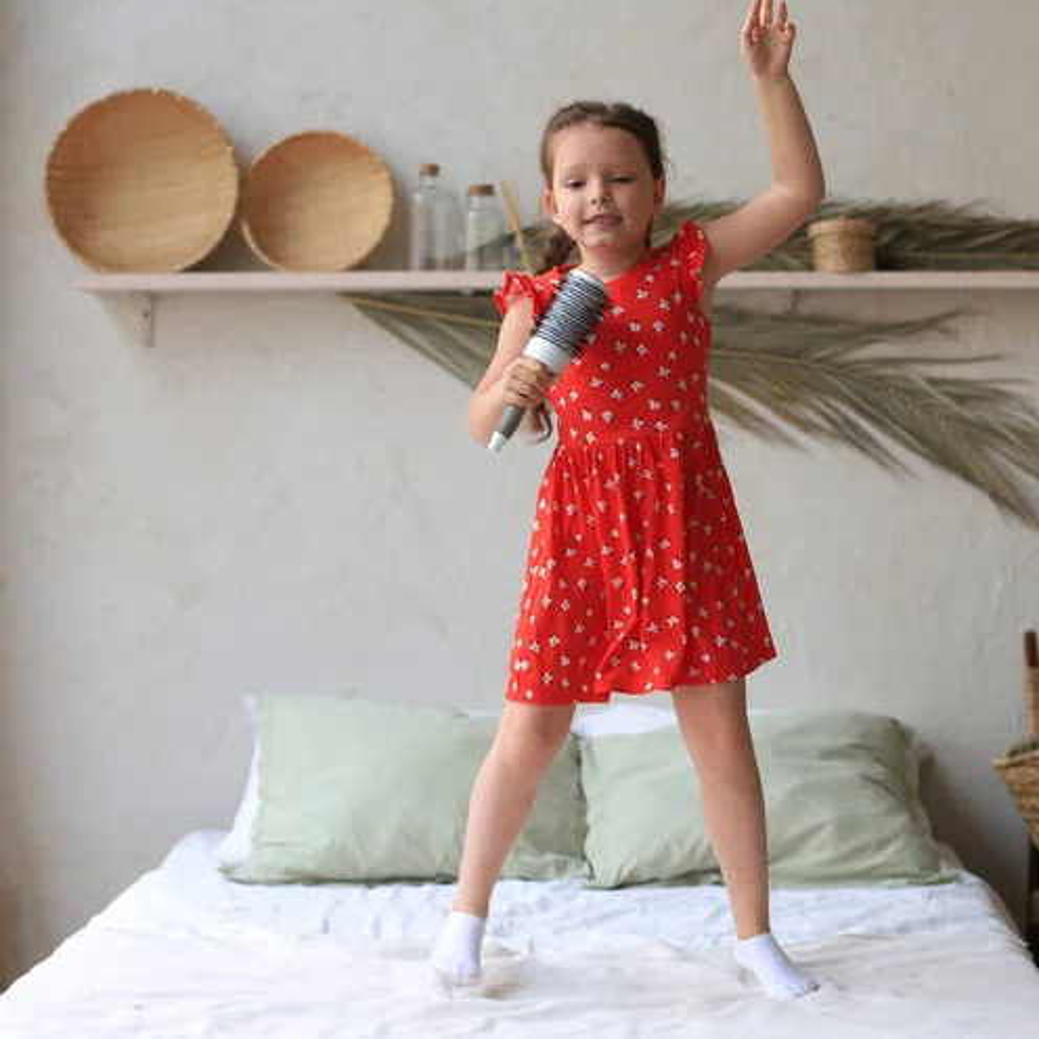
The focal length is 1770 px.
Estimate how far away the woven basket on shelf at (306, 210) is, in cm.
348.6
